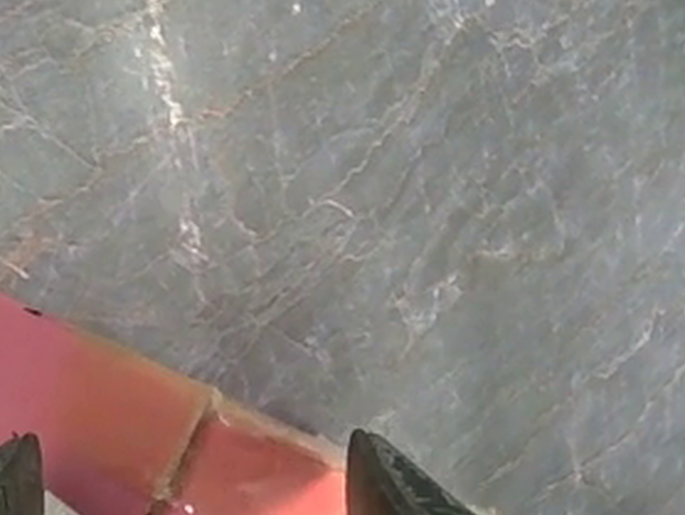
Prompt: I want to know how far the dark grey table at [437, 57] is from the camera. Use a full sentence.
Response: The camera sees the dark grey table at [437, 57] at a depth of 275 millimeters.

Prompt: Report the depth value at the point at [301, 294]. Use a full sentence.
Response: Relative to the camera, the point at [301, 294] sits at a depth of 258 millimeters.

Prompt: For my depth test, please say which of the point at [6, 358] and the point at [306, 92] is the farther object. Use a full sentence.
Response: Of the pair the point at [6, 358] and the point at [306, 92], the one farther out is the point at [306, 92].

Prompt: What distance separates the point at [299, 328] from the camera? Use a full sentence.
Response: From where the picture was taken, the point at [299, 328] is about 261 millimeters away.

